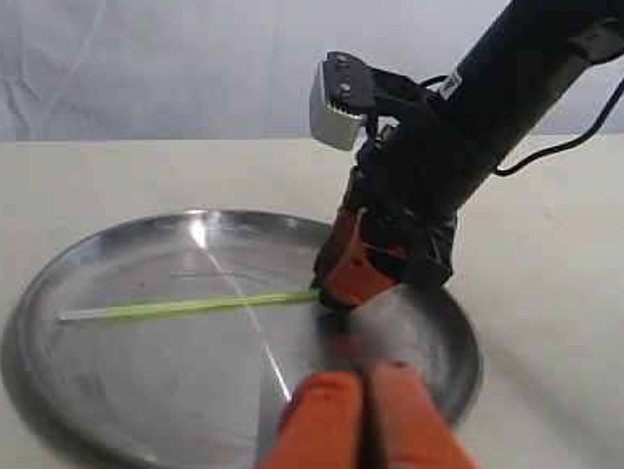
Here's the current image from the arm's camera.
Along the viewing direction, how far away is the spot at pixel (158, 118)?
From the lens, the spot at pixel (158, 118) is about 841 mm away.
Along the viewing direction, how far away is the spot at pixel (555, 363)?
From the lens, the spot at pixel (555, 363) is about 500 mm away.
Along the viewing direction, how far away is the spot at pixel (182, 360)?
From the lens, the spot at pixel (182, 360) is about 448 mm away.
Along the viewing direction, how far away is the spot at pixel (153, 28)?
From the lens, the spot at pixel (153, 28) is about 793 mm away.
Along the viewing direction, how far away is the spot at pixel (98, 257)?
From the lens, the spot at pixel (98, 257) is about 513 mm away.
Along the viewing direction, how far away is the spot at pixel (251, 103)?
From the lens, the spot at pixel (251, 103) is about 865 mm away.
